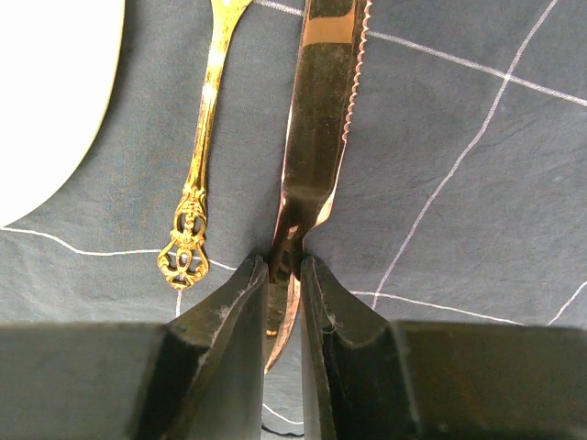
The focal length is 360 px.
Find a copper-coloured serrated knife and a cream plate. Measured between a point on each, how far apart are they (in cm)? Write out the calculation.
Copper-coloured serrated knife: pixel (322, 120), depth ~ 11.4 cm
Cream plate: pixel (46, 92), depth ~ 10.3 cm
Gap in the image plane ~ 8.1 cm
Depth gap = 11.4 - 10.3 = 1.1 cm
Straight-line distance = sqrt(gap in the image plane**2 + depth gap**2) = sqrt(8.1**2 + 1.1**2) = 8.2 cm
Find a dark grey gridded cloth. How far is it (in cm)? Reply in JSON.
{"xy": [477, 182], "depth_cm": 13.1}
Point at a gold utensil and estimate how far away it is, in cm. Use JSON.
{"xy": [204, 156], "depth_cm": 12.3}
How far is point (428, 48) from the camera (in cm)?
10.5
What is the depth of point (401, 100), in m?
0.11
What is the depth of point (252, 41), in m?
0.10
